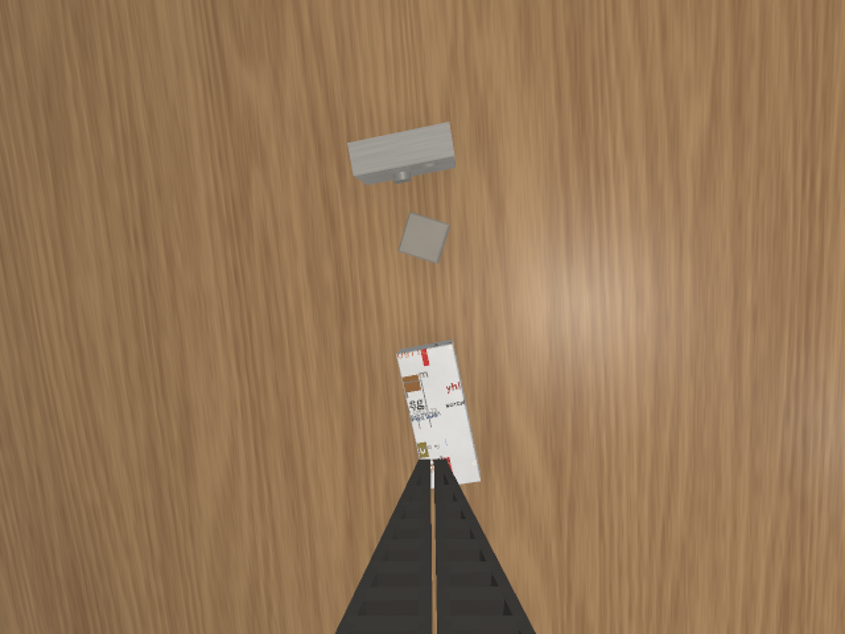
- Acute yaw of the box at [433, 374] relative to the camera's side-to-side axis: 78°
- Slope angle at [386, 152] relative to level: 0°
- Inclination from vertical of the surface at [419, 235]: 90°
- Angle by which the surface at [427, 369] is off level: 0°
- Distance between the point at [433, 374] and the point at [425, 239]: 5 inches
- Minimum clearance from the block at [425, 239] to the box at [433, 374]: 3 inches
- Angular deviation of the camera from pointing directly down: 10°
